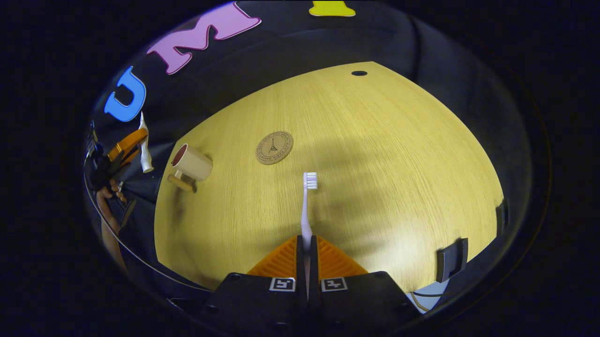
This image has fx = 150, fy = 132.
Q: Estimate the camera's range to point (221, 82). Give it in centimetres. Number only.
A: 40.8
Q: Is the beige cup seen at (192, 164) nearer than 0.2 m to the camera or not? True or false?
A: False.
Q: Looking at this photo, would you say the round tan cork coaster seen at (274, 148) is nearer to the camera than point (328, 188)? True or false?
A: False.
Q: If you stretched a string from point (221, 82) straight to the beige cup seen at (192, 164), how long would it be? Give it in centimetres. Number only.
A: 37.2
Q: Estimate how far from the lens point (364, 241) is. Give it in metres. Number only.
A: 0.185
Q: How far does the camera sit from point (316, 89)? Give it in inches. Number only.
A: 16.2
